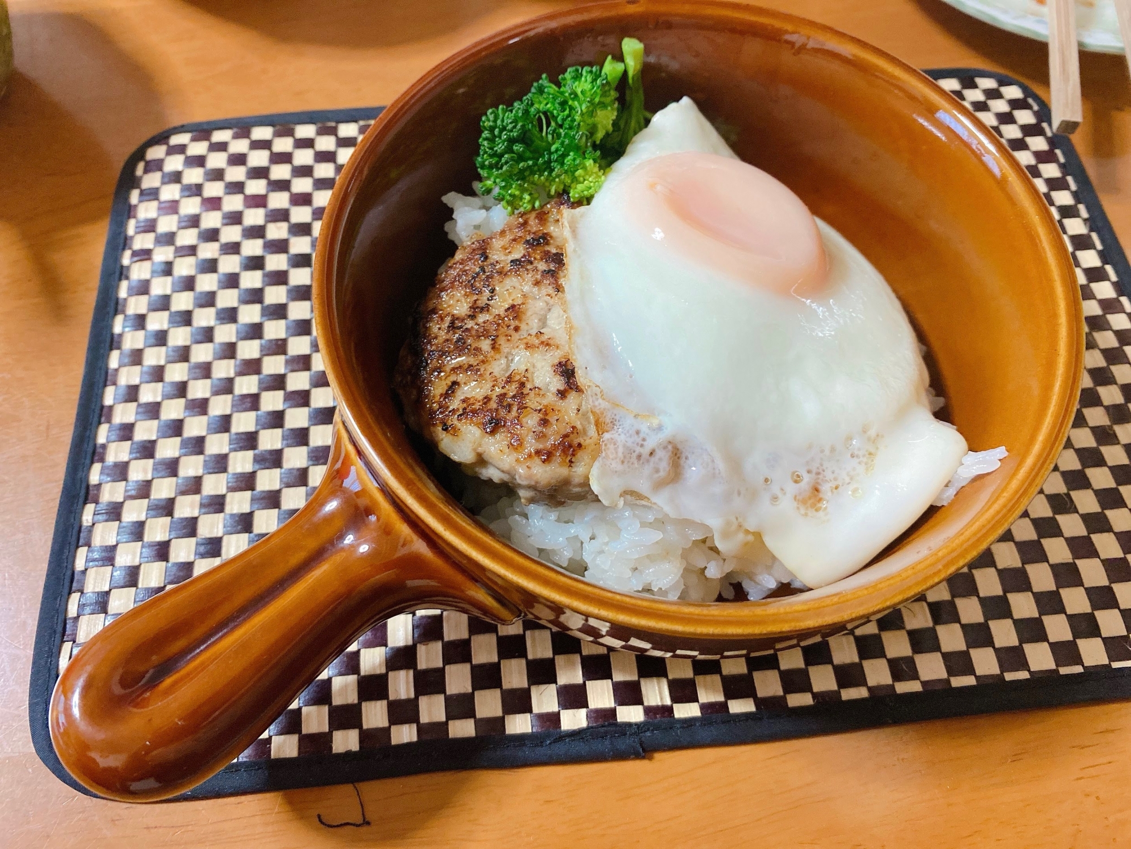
**In the real world, how long is the egg yolk in cm?**
Physically, the egg yolk is about 4.6 cm in length.

**Wider than 16 cm? I mean the fried egg. Write 1 for yes and 0 for no.**
0

**The green broccoli @ (561,133) and the egg yolk @ (728,219): distance in cm?**
Between the green broccoli @ (561,133) and the egg yolk @ (728,219), the distance is 4.4 cm.

